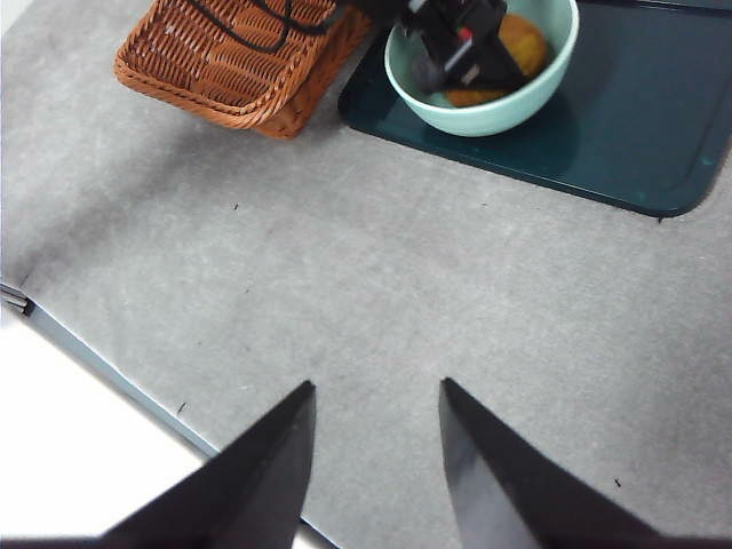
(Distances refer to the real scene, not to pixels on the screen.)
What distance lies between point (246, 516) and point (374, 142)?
0.350 metres

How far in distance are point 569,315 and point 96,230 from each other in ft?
1.301

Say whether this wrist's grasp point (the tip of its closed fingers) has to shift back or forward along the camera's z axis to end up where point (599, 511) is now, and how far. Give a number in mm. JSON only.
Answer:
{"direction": "back", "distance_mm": 53}

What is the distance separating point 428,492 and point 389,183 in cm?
21.0

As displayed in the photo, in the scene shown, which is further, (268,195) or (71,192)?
(71,192)

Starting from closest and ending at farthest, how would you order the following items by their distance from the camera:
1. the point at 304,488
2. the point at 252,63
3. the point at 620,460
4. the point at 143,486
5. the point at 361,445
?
the point at 304,488 < the point at 620,460 < the point at 361,445 < the point at 143,486 < the point at 252,63

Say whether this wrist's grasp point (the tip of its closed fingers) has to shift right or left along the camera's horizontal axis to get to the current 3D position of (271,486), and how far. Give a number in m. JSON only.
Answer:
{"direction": "left", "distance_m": 0.018}

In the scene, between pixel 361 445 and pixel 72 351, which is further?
pixel 72 351

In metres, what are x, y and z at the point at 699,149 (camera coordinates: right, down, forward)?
(0.194, -0.074, 0.310)

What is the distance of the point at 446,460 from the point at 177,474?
0.940ft

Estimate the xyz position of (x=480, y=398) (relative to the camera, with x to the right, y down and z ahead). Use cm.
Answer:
(6.1, 7.3, 29.8)

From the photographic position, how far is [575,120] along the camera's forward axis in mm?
345

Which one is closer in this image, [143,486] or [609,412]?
[609,412]

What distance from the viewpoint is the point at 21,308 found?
45.2cm

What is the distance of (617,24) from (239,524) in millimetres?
406

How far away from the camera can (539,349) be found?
29.9 cm

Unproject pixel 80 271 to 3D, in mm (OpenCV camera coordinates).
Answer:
(-252, -1, 444)

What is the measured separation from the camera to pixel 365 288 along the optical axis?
0.350 metres

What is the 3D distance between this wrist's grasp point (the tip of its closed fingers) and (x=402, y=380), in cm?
19.8

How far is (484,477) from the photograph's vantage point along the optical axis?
0.085 meters

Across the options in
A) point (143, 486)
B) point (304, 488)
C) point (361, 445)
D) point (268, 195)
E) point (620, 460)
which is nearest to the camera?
point (304, 488)

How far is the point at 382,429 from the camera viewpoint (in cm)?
30.9

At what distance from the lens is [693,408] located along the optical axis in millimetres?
263

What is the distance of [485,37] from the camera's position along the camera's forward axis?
30.6 centimetres

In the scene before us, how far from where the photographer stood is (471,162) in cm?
35.9

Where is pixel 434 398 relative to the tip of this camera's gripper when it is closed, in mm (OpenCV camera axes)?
(34, 45, 183)

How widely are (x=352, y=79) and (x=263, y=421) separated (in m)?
0.376
